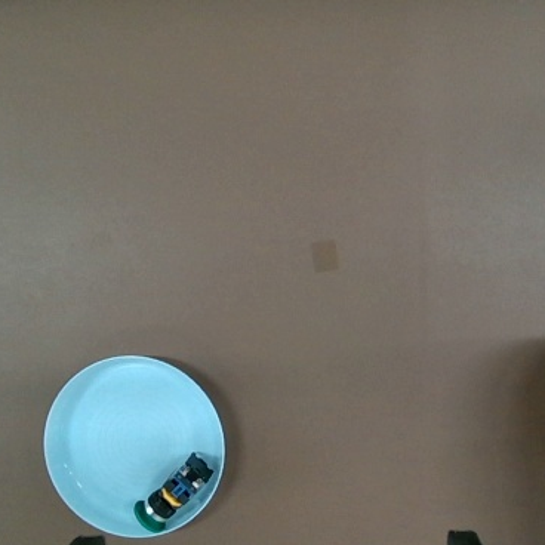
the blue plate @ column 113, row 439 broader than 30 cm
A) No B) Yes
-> A)
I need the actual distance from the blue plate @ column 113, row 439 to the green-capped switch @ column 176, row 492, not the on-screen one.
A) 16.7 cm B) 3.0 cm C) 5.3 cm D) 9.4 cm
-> D)
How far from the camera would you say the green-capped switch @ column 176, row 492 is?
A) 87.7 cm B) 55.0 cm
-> B)
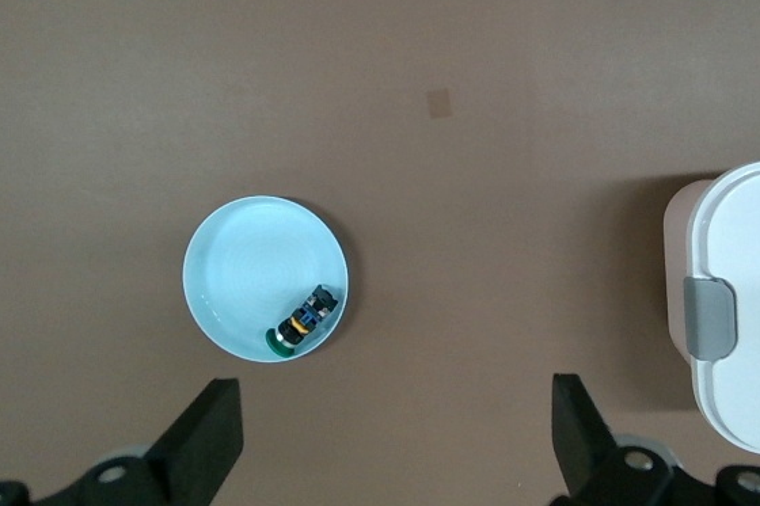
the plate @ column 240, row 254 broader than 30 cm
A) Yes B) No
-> B)
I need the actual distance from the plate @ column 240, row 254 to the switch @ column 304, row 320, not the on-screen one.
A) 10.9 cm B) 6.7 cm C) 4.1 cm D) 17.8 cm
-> A)
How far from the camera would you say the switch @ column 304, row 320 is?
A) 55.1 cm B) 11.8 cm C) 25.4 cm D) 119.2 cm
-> A)
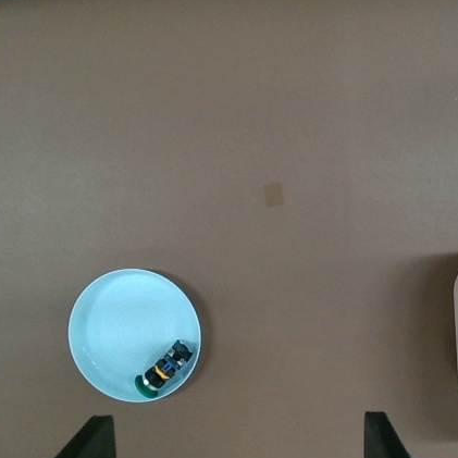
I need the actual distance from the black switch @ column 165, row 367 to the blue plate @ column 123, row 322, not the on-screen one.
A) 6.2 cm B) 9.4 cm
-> B)
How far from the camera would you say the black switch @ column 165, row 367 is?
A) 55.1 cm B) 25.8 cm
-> A)
